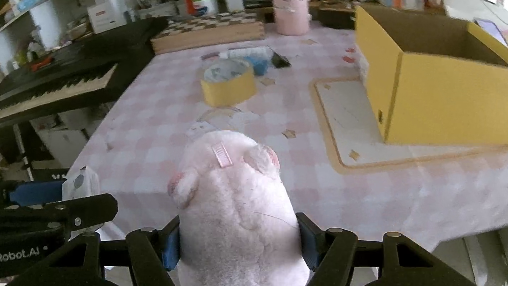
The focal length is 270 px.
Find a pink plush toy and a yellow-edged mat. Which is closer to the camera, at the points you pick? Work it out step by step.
Pink plush toy: pixel (236, 203), depth ≈ 9.9 cm
Yellow-edged mat: pixel (339, 128), depth ≈ 31.9 cm
Comparison: 9.9 < 31.9
Answer: pink plush toy
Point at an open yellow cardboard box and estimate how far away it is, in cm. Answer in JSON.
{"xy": [443, 85], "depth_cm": 21.2}
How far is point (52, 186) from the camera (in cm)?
17.1
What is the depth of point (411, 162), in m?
0.258
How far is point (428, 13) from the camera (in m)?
0.601
